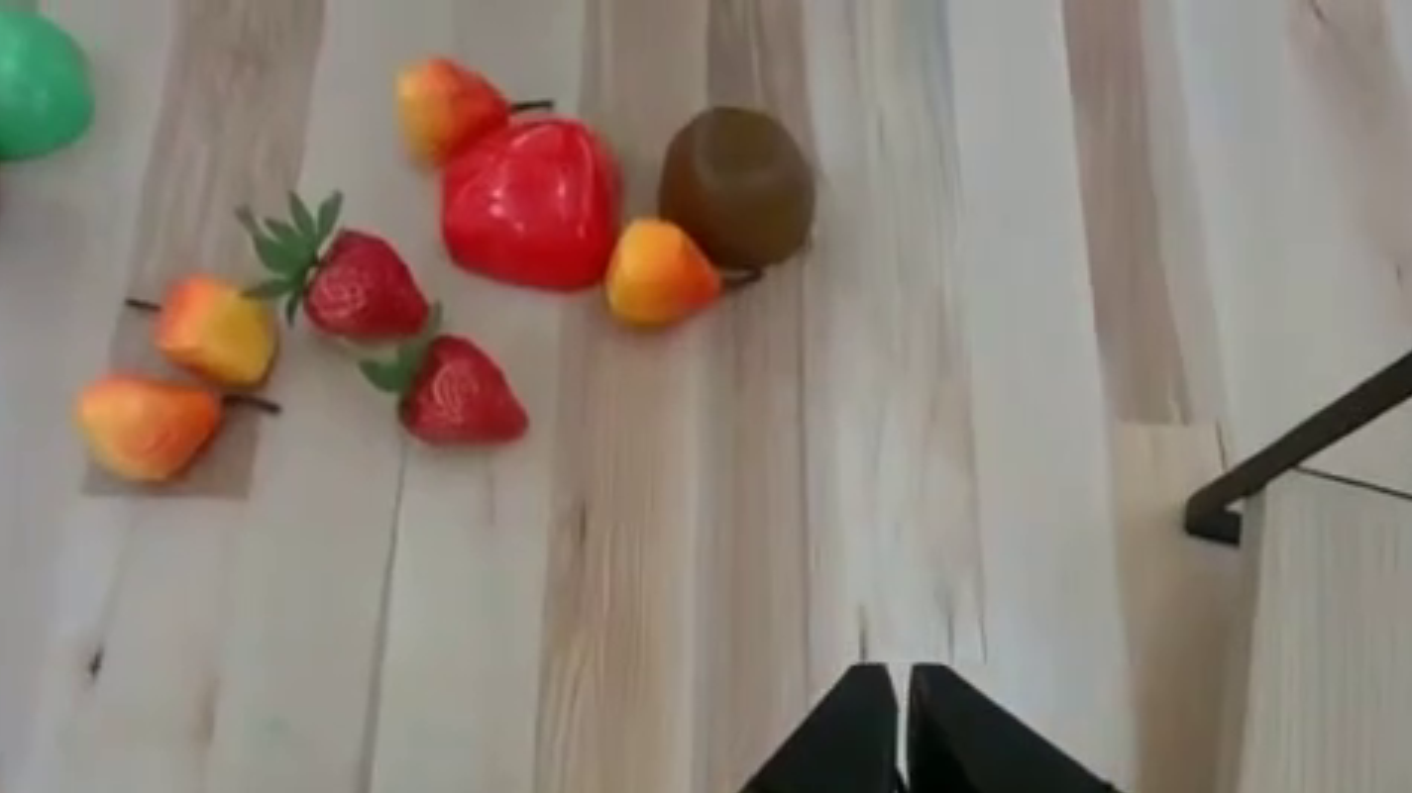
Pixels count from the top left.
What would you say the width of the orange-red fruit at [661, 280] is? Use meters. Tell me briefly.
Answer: The true width of the orange-red fruit at [661, 280] is 0.034m.
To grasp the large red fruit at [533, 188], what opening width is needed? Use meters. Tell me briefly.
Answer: The large red fruit at [533, 188] is approximately 0.053m in width.
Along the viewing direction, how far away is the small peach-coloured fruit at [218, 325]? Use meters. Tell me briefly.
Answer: The small peach-coloured fruit at [218, 325] sits 0.269m from the camera.
